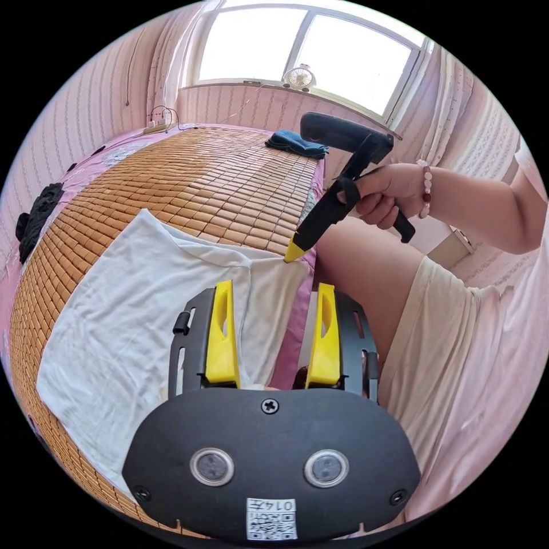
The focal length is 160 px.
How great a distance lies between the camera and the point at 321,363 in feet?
0.212

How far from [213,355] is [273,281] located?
0.169 metres

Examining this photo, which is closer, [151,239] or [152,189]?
[151,239]

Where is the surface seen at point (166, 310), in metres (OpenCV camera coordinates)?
(-0.141, 0.039, 0.178)

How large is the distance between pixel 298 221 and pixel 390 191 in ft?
0.679

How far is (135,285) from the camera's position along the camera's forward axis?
182 millimetres

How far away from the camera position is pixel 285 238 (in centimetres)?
28.4

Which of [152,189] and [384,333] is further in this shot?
[152,189]

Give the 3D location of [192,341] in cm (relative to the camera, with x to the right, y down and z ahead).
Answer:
(-4.2, 3.1, 7.2)

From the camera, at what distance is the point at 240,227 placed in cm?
27.7

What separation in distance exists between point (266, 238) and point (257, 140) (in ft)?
2.169

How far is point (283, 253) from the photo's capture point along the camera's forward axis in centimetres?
26.5

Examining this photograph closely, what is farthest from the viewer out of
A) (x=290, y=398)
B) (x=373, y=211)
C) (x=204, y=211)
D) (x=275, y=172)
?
(x=275, y=172)

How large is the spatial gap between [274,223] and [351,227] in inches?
5.82

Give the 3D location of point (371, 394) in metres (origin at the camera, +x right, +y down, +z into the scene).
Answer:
(0.041, 0.049, 0.052)

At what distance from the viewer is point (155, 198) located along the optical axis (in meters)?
0.280

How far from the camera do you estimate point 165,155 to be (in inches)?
15.84

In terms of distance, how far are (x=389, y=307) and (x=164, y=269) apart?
323 millimetres

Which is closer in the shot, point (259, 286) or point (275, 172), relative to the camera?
point (259, 286)

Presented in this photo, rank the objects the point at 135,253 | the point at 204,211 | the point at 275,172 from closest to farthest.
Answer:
the point at 135,253 < the point at 204,211 < the point at 275,172

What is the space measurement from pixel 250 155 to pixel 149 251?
1.597 feet

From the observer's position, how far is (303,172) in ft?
1.509

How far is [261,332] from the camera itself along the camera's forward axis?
0.632 ft
